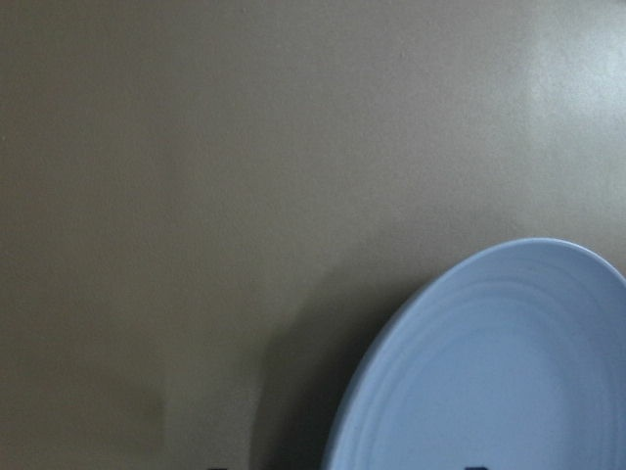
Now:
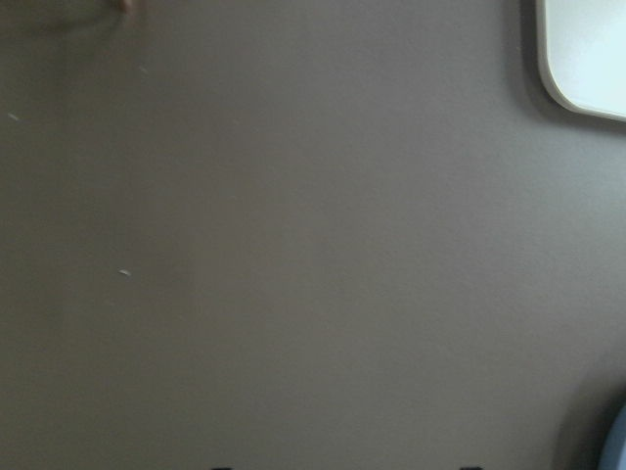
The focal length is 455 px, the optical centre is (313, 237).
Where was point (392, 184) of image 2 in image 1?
out of view
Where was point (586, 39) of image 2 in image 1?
out of view
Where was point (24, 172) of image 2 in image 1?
out of view
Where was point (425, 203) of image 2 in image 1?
out of view
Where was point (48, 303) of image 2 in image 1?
out of view
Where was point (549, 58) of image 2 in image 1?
out of view
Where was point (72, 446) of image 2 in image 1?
out of view
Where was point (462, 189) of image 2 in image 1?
out of view
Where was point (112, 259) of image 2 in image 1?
out of view
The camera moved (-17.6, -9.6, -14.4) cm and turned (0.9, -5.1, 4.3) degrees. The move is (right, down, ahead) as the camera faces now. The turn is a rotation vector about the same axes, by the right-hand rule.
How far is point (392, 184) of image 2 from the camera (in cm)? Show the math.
Same point in image 1: out of view, so can't triangulate
Estimated depth ≈ 29.0 cm
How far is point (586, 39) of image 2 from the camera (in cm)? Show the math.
Same point in image 1: out of view, so can't triangulate
Estimated depth ≈ 35.6 cm
